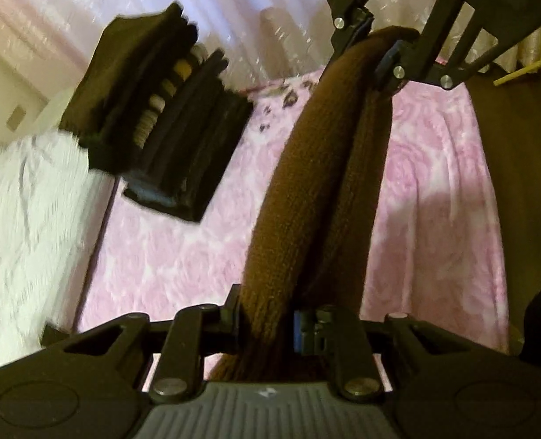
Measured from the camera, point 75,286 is 0.768 m away.
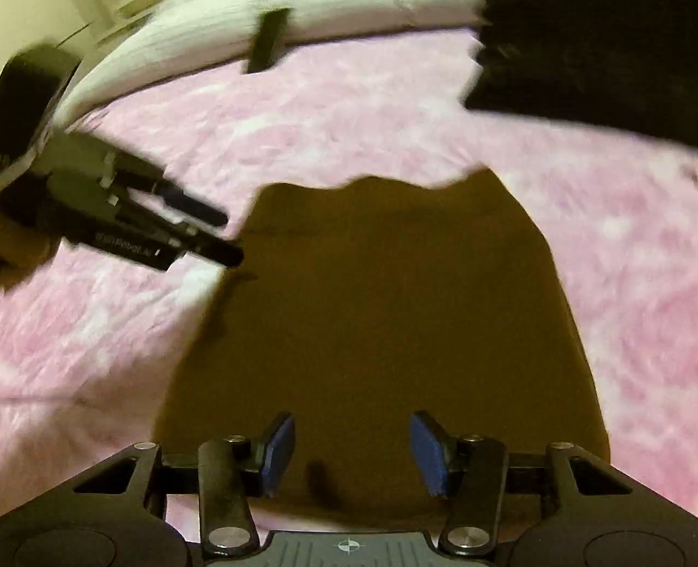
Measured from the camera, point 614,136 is 0.336 m away.
